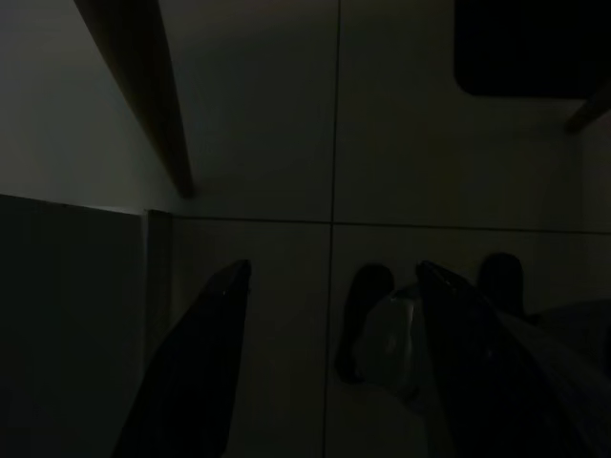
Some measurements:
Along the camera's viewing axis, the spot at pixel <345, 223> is 60 cm out.
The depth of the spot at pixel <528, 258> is 60 cm.
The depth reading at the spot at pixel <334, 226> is 60 cm.
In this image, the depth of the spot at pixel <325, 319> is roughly 59 cm.
